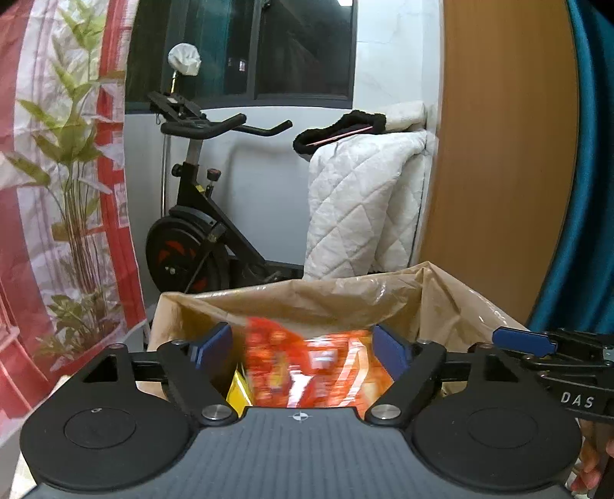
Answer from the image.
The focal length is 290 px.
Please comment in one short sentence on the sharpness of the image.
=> The background is reasonably clear, whereas the red and orange packaging appears blurred.
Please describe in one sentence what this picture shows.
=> A black gripper with blue-tipped parts is positioned before an open tan bag holding brightly coloured packaging, in a room with an exercise bike, a draped white quilted item and patterned and teal curtains.
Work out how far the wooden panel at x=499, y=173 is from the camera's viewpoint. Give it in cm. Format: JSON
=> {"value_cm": 45}
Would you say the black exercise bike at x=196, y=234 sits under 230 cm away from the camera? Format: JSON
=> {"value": true}
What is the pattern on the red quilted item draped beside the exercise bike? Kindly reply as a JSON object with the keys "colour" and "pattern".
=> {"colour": "white, not red", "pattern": "diamond-shaped quilting"}
